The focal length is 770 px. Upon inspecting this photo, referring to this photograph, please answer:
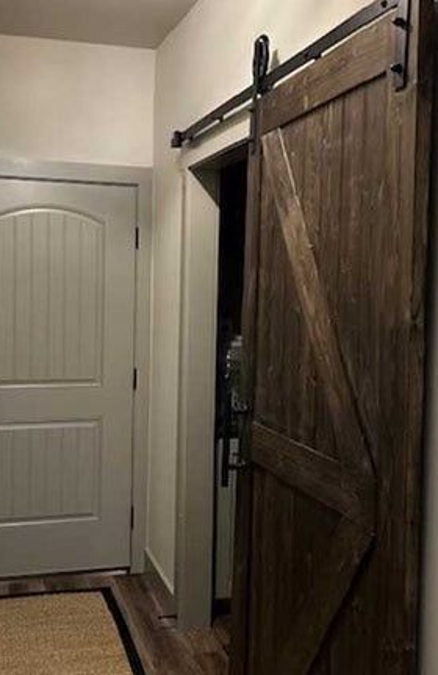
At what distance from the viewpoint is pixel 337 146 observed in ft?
6.08

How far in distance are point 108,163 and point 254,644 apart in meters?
2.55

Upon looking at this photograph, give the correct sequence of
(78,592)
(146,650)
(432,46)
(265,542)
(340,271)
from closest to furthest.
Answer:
(432,46)
(340,271)
(265,542)
(146,650)
(78,592)

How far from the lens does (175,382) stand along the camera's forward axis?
3.59 m

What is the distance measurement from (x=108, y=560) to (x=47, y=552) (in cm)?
32

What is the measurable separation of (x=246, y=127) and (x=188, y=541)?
5.89ft

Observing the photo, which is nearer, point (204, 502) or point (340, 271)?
point (340, 271)

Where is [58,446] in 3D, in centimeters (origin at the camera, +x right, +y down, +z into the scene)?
(-83, 56, 401)

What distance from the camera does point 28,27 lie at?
3.64 metres

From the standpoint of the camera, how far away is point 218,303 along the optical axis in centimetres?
347

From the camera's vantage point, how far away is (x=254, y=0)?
258cm

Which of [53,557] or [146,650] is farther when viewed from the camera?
[53,557]

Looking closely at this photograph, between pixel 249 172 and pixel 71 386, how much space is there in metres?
1.97

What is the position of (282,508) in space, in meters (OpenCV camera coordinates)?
(0.18, 0.48, 2.16)

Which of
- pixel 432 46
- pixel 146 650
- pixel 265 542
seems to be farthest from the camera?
pixel 146 650

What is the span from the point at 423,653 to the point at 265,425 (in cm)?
82

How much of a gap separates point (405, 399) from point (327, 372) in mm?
336

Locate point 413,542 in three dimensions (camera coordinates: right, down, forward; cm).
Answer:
(40, 42, 159)

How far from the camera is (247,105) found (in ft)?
8.63

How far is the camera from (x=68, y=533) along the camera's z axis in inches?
159

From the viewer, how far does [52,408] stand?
398cm

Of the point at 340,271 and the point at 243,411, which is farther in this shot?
the point at 243,411

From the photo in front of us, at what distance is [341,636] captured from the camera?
1.86 m
